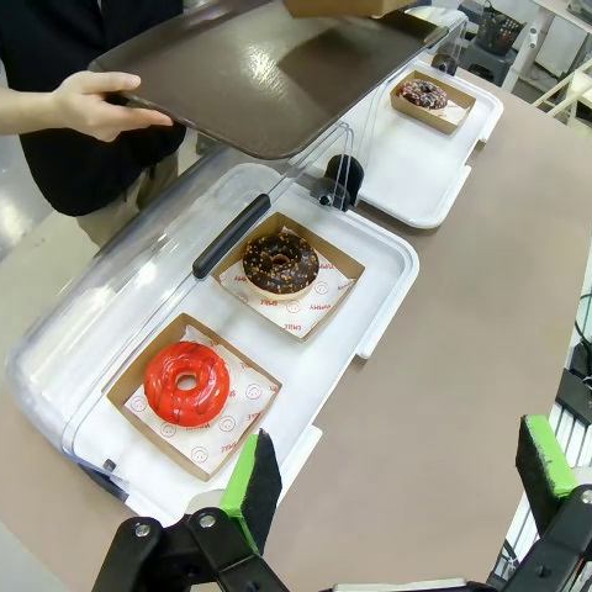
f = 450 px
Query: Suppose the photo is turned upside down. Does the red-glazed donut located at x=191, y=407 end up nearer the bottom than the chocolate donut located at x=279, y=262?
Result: no
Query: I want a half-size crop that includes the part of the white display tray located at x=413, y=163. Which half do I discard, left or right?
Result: left
